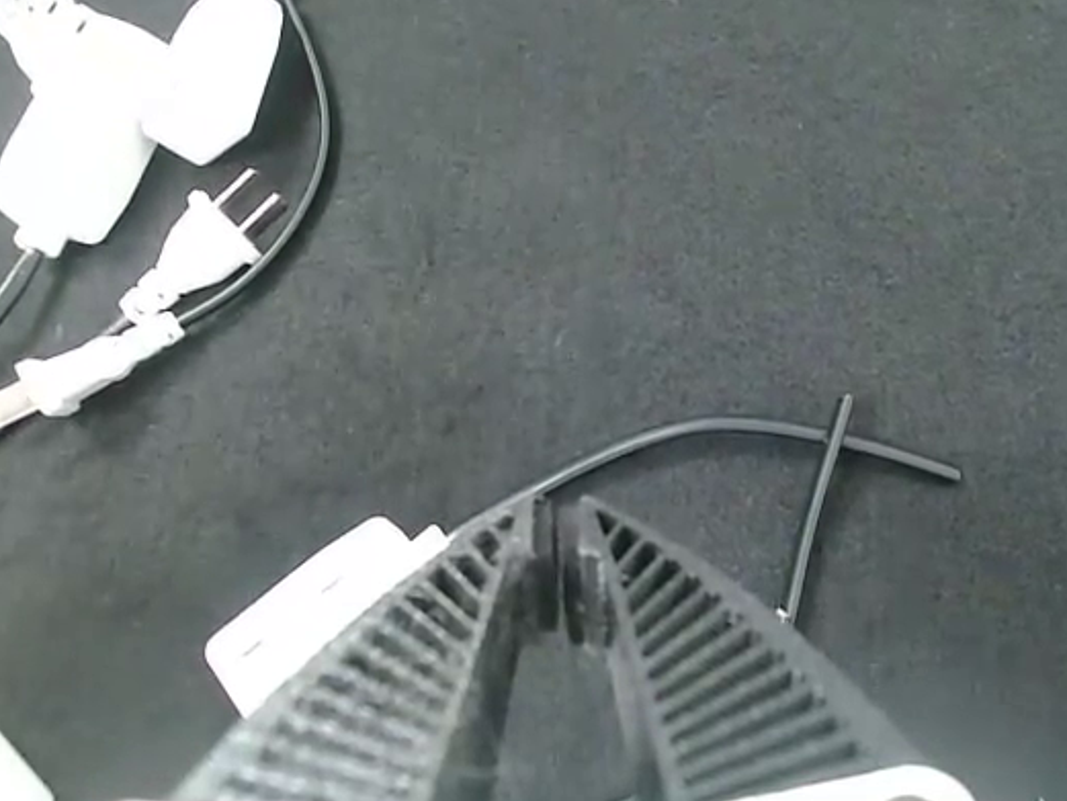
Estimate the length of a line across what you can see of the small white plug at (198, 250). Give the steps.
Physical span ≈ 2.0 cm
Endpoints: (171, 231), (232, 273)
Apparent span = √((232 - 171)² + (273 - 231)²) = 74 px
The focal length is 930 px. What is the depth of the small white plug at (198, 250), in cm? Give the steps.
Depth = focal length × physical span / apparent span = 930 × 2.0 / 74 = 25.1 cm
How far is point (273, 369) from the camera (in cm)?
24.9
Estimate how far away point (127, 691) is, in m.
0.223
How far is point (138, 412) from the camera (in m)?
0.249
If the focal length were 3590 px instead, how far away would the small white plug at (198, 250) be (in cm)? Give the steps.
Depth = focal length × physical span / apparent span = 3590 × 2.0 / 74 = 97.0 cm
